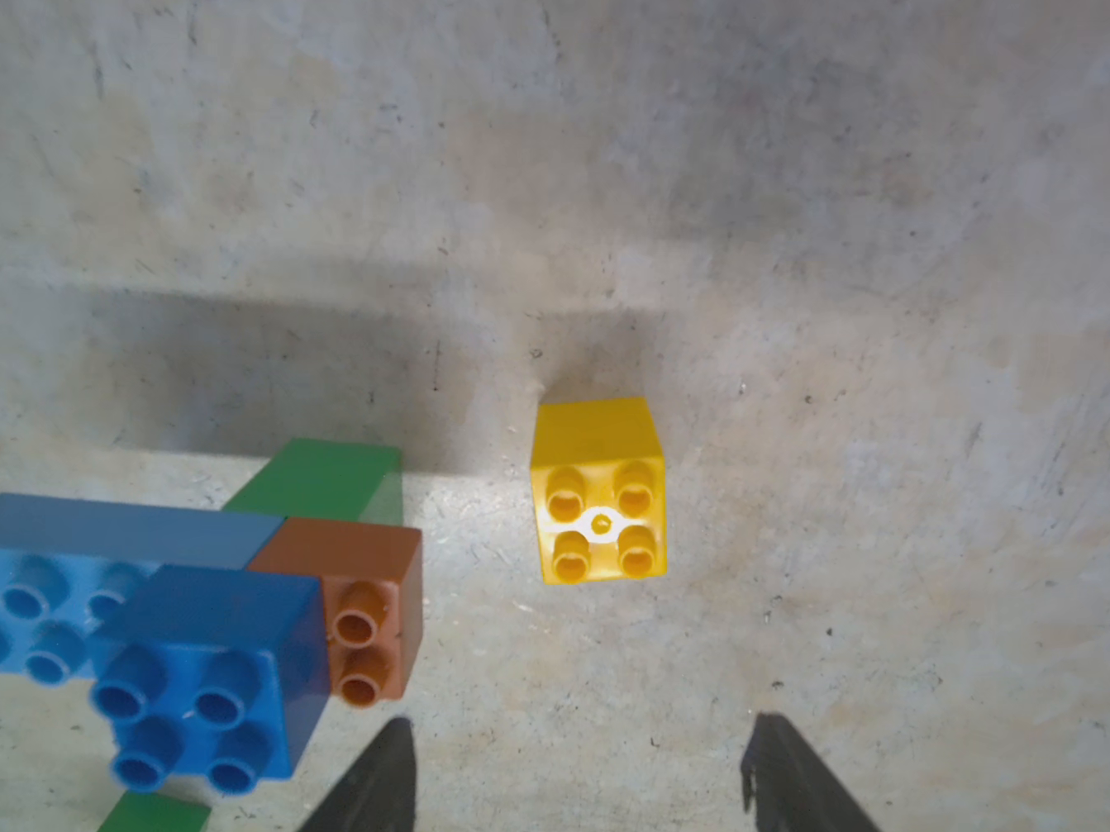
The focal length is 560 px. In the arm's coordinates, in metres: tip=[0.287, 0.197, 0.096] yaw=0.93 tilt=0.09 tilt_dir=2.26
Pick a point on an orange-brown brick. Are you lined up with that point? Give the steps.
Orange-brown brick: pixel (366, 560)
Spot straight below the gripper: (591, 560)
Offset right in the image ~ -0.050 m
Offset up in the image ~ 0.009 m
Image right, in the arm's axes = (cos(yaw), sin(yaw)) = (cos(0.93), sin(0.93)) = (0.598, 0.802)
Image up, in the arm's axes = (-sin(yaw), cos(yaw)) = (-0.802, 0.598)
Move = offset right * image right + offset up * image up = -0.050 * (0.598, 0.802) + 0.009 * (-0.802, 0.598) = (-0.037, -0.035) m
Target = tip + move = (0.287, 0.197) + (-0.037, -0.035) = (0.250, 0.162) m
Distance to move = sqrt((-0.037)**2 + (-0.035)**2) = 0.051 m
Lined up (within 0.02 m)? 0.051 >= 0.02, so no
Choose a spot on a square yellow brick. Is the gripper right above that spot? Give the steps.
Square yellow brick: pixel (597, 471)
Spot straight below the gripper: (591, 560)
Offset right in the image ~ 0.001 m
Offset up in the image ~ 0.022 m
Image right, in the arm's axes = (cos(yaw), sin(yaw)) = (cos(0.93), sin(0.93)) = (0.598, 0.802)
Image up, in the arm's axes = (-sin(yaw), cos(yaw)) = (-0.802, 0.598)
Move = offset right * image right + offset up * image up = 0.001 * (0.598, 0.802) + 0.022 * (-0.802, 0.598) = (-0.017, 0.014) m
Target = tip + move = (0.287, 0.197) + (-0.017, 0.014) = (0.270, 0.211) m
Distance to move = sqrt((-0.017)**2 + 0.014**2) = 0.022 m
Lined up (within 0.02 m)? 0.022 >= 0.02, so no
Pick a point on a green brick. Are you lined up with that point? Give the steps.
Green brick: pixel (339, 481)
Spot straight below the gripper: (591, 560)
Offset right in the image ~ -0.068 m
Offset up in the image ~ 0.011 m
Image right, in the arm's axes = (cos(yaw), sin(yaw)) = (cos(0.93), sin(0.93)) = (0.598, 0.802)
Image up, in the arm's axes = (-sin(yaw), cos(yaw)) = (-0.802, 0.598)
Move = offset right * image right + offset up * image up = -0.068 * (0.598, 0.802) + 0.011 * (-0.802, 0.598) = (-0.049, -0.048) m
Target = tip + move = (0.287, 0.197) + (-0.049, -0.048) = (0.238, 0.149) m
Distance to move = sqrt((-0.049)**2 + (-0.048)**2) = 0.069 m
Lined up (within 0.02 m)? 0.069 >= 0.02, so no
